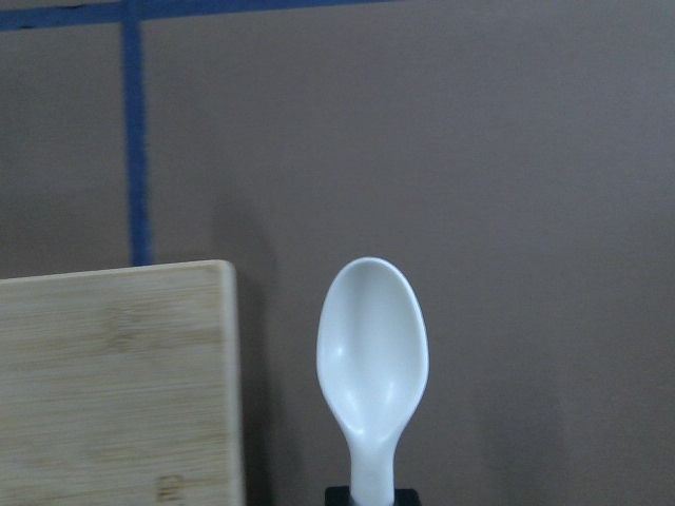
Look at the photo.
The 3D distance between pixel (219, 124) and pixel (506, 428) comes to 19.3 cm.
In camera coordinates, pixel (237, 245) has a depth of 22.2 cm.
The z-distance from the camera to pixel (219, 124) is 22.9 cm.
Looking through the camera, pixel (669, 487) is about 22.6 cm away.
The actual distance between pixel (546, 279) and pixel (509, 52) is close to 11.3 cm.
The direct distance between pixel (452, 367) and pixel (669, 487) works out to 11.6 cm.
Relative to the camera, pixel (506, 428) sits at a depth of 22.5 cm.
